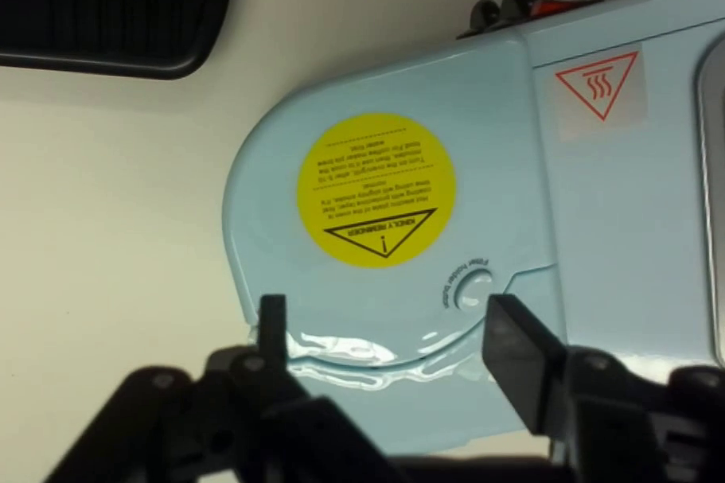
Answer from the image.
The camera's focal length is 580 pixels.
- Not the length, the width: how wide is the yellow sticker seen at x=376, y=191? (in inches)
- 2.5 inches
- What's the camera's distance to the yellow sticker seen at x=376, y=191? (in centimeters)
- 23.9 centimeters
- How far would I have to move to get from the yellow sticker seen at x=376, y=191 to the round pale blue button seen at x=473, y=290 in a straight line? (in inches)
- 2.4 inches
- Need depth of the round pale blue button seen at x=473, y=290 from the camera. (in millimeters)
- 249 millimeters
